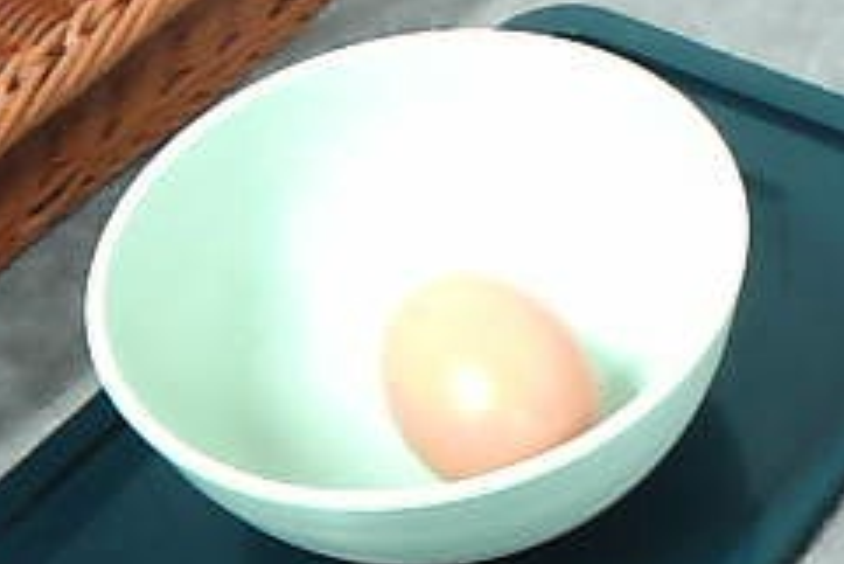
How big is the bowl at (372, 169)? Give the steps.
True span ≈ 13.1 cm
Opposite edges: (118, 206), (712, 371)
Span in the image = √((712 - 118)² + (371 - 206)²) = 616 px
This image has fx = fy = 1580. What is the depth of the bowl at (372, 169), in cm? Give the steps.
Depth = focal length · true span / span in the image = 1580 · 13.1 / 616 = 33.6 cm
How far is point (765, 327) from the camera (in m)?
0.379
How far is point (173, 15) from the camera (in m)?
0.388
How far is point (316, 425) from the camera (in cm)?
35.7
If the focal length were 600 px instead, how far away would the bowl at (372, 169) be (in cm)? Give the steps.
Depth = focal length · true span / span in the image = 600 · 13.1 / 616 = 12.8 cm
